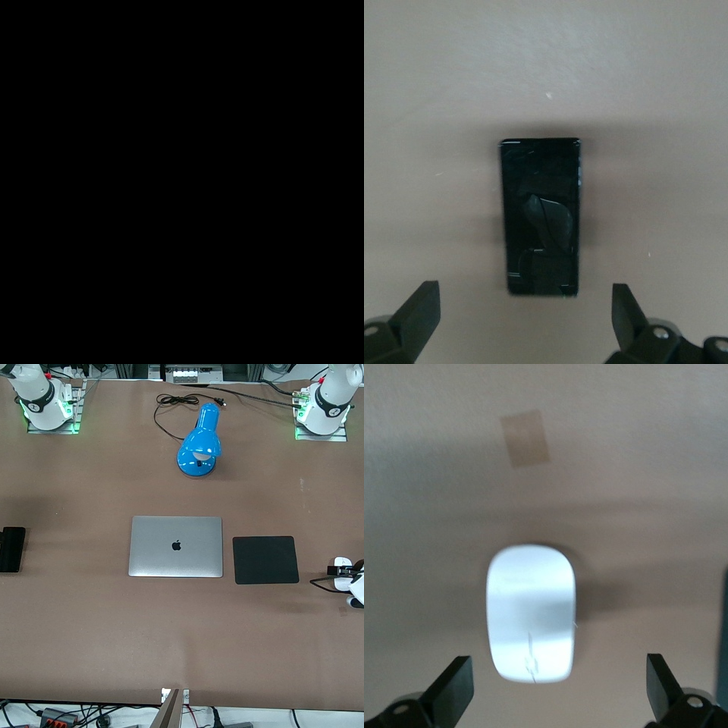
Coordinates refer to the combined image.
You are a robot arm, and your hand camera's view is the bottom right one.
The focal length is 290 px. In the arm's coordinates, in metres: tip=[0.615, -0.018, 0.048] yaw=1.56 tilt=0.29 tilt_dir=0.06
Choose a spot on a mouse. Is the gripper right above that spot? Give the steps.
Mouse: at (531, 623)
Where the gripper would land: (563, 616)
Gap right in the image: about -0.022 m
Gap up in the image: about -0.004 m
Image right, in the arm's axes = (cos(yaw), sin(yaw)) = (cos(1.56), sin(1.56)) = (0.011, 1.000)
Image up, in the arm's axes = (-sin(yaw), cos(yaw)) = (-1.000, 0.011)
Move = gap right * image right + gap up * image up = -0.022 * (0.011, 1.000) + (-0.004) * (-1.000, 0.011) = (0.004, -0.022) m
Goal = tip + move = (0.615, -0.018) + (0.004, -0.022) = (0.619, -0.040) m
Length of the move = sqrt(0.004^2 + (-0.022)^2) = 0.022 m
Lined up (within 0.02 m)? 0.022 >= 0.02, so no
